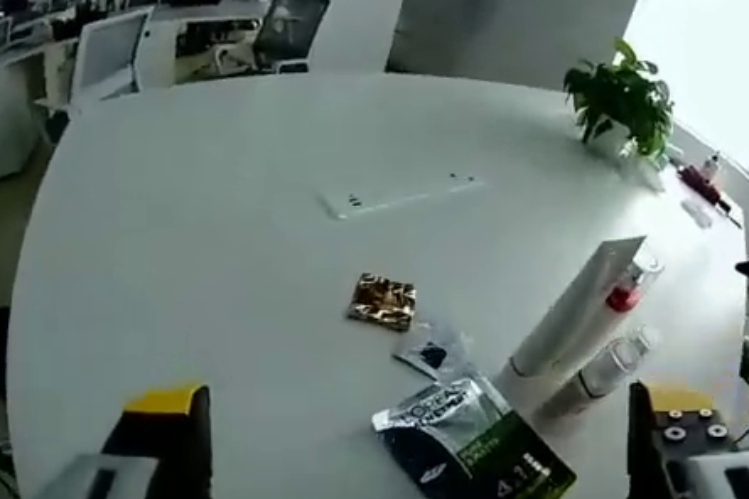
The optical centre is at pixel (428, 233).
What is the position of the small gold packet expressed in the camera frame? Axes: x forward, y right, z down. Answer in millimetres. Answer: (355, -38, 75)
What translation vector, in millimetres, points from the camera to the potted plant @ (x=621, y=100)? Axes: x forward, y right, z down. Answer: (832, 550, -354)
